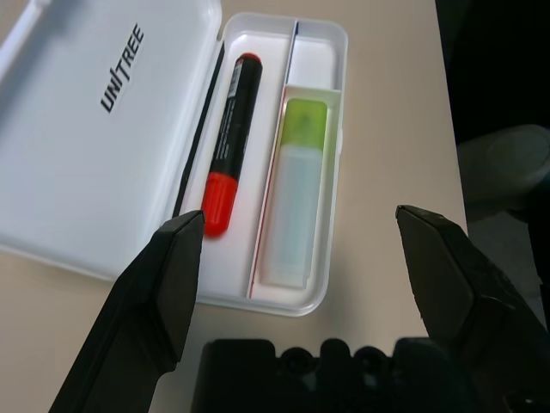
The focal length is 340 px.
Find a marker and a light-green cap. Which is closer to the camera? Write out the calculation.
Marker: pixel (220, 191), depth ≈ 18.0 cm
Light-green cap: pixel (304, 124), depth ≈ 20.1 cm
Compare the depths: 18.0 < 20.1
Closer to the camera: marker
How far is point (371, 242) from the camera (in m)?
0.188
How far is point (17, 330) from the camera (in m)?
0.162
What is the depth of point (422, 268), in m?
0.103
